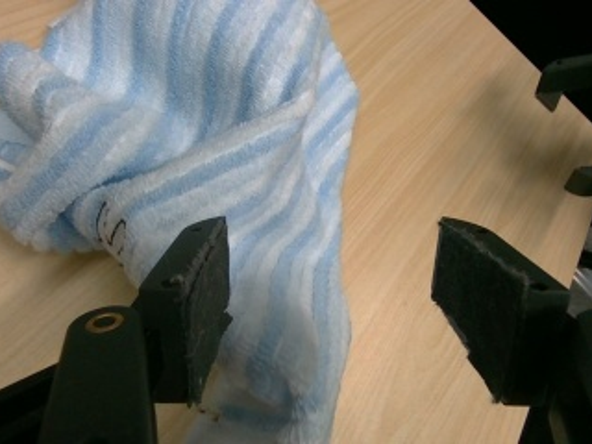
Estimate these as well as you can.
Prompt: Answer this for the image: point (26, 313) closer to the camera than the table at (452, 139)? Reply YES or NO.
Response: YES.

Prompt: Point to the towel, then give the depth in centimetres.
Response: (184, 158), 13.3 cm

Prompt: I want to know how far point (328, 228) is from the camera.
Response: Around 20.4 cm.

